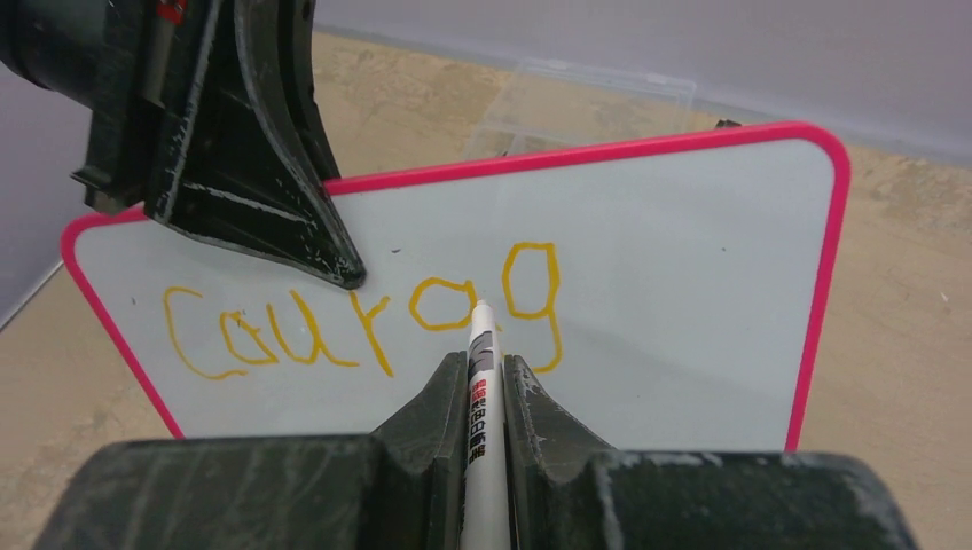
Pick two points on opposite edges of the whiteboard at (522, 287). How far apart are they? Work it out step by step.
Actual size ~ 35.3 cm
Edges: (79, 287), (828, 287)
Size in the image = 828 - 79 = 749 px
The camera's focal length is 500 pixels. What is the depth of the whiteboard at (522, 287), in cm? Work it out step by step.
Distance from the camera = focal length * actual size / size in the image = 500 * 35.3 / 749 = 23.6 cm
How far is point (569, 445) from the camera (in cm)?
8.1
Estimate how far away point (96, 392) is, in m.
0.469
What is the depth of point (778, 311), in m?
0.221
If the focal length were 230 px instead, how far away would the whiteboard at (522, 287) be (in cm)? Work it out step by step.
Distance from the camera = focal length * actual size / size in the image = 230 * 35.3 / 749 = 10.8 cm
